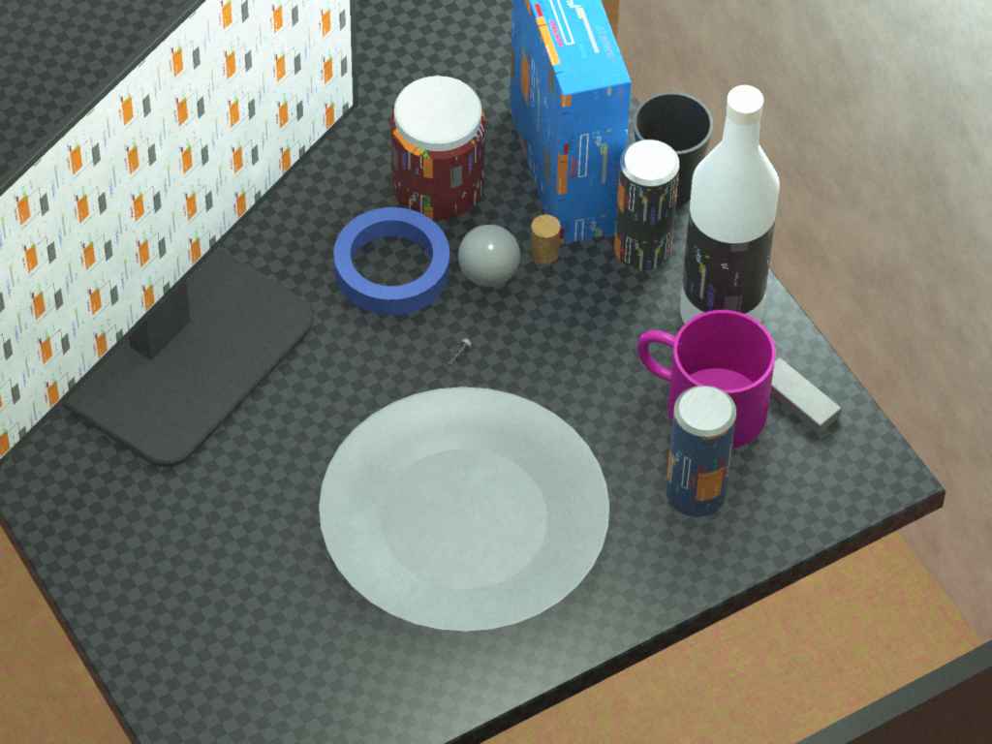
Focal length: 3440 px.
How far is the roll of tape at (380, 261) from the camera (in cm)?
314.1
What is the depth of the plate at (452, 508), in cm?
300.0
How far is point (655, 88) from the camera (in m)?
4.039
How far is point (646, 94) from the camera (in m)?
4.070
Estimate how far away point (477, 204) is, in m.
3.217
